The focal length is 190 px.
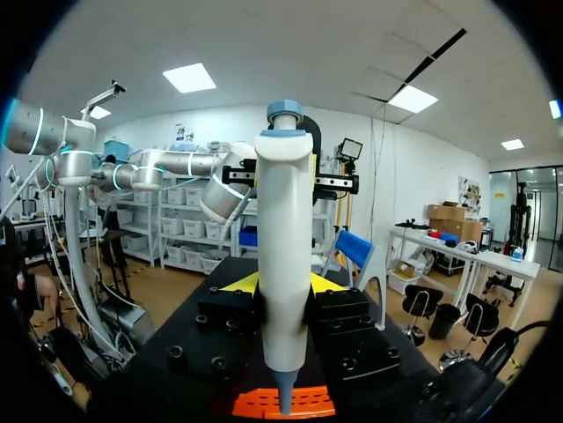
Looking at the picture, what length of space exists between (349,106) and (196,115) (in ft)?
8.347

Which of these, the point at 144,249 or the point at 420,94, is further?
the point at 144,249

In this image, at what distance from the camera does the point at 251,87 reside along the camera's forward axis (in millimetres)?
2194

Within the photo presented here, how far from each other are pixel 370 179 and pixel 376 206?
1.479ft

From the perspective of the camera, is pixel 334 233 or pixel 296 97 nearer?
pixel 334 233

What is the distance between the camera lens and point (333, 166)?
221.2 cm

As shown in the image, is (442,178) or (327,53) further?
(442,178)

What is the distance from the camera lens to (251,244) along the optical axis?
2.163m

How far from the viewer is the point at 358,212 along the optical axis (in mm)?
2763

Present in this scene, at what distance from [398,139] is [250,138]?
102.06 inches

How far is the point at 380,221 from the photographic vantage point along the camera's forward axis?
278.0 cm

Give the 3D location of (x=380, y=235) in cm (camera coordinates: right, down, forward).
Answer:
(158.9, 49.7, 278.7)

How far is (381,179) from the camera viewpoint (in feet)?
9.051

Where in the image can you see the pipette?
[283,256]

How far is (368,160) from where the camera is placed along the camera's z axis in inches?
107.96

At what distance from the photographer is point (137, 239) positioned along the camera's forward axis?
2.321 meters

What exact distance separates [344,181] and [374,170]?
296.3 cm

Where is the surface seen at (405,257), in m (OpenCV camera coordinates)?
(2.191, 0.946, 2.790)
